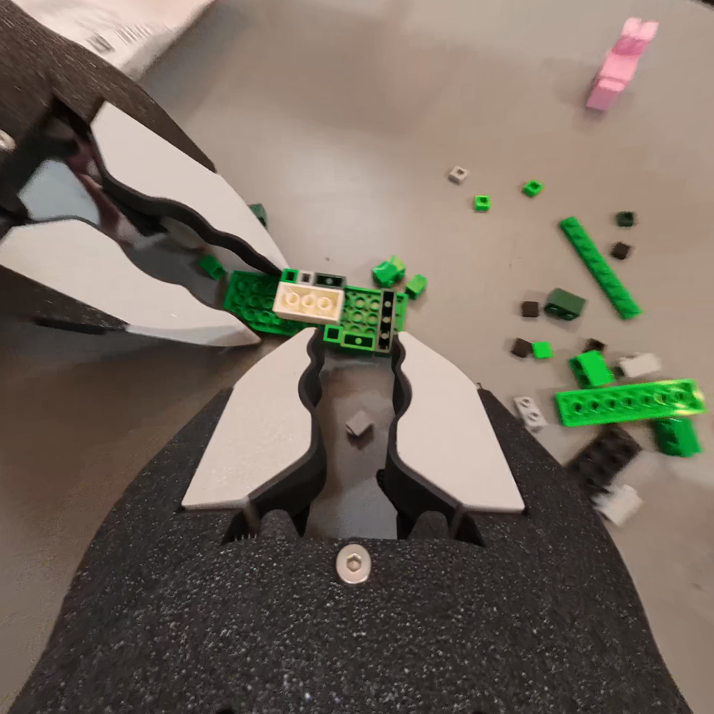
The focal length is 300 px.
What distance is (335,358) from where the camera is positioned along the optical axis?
6.18 inches

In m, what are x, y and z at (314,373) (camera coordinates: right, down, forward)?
(-0.015, 0.006, 0.103)

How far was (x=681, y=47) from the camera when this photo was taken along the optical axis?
0.202 m

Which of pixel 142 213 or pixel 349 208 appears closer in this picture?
pixel 142 213

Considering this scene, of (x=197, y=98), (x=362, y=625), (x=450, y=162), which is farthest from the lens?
(x=197, y=98)

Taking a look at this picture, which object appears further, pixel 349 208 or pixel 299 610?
pixel 349 208

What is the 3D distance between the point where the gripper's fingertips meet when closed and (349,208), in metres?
0.088

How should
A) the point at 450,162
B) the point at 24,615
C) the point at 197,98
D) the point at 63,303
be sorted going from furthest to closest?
the point at 197,98 > the point at 450,162 > the point at 24,615 > the point at 63,303

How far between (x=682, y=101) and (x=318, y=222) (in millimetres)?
245

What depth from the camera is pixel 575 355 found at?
153 millimetres

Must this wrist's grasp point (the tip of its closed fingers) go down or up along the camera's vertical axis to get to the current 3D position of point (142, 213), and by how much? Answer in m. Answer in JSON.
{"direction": "up", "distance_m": 0.058}

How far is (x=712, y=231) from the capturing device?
168 mm

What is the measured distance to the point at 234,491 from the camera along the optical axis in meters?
0.064

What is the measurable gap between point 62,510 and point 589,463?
0.812ft

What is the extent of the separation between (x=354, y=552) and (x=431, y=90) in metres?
0.265

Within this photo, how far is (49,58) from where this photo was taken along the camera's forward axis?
4.03 inches

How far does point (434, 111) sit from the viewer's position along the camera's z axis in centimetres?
19.7

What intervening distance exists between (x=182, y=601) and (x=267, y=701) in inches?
0.71

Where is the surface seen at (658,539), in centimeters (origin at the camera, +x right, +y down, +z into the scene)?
(13.2, 8.0, 13.1)

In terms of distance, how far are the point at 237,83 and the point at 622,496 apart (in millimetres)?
330

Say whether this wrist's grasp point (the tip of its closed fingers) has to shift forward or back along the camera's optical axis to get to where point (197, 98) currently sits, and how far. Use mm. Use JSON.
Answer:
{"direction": "forward", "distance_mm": 64}

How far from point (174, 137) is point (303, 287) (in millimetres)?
79

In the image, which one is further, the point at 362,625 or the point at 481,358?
the point at 481,358

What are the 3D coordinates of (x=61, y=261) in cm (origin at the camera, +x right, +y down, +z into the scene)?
(-10.3, -3.3, 10.5)

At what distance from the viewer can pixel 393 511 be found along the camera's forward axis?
0.138m

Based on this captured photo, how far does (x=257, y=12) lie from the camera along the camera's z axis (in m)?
0.228

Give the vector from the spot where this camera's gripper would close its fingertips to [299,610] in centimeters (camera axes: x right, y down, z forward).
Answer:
(-0.9, 4.7, -9.9)
